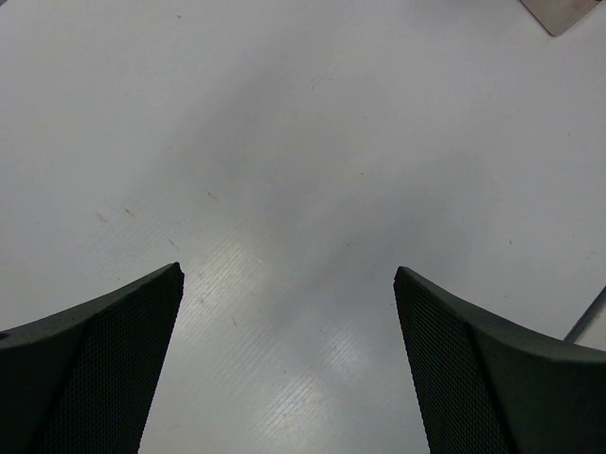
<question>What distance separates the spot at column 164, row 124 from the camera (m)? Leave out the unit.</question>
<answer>0.396</answer>
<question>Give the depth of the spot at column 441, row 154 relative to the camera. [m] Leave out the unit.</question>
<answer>0.409</answer>
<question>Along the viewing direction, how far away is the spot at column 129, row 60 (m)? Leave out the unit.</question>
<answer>0.402</answer>
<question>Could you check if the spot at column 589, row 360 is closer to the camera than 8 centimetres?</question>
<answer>yes</answer>
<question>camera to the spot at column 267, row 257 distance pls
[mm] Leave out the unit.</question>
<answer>386</answer>
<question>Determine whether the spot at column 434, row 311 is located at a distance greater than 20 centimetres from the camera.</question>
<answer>no</answer>
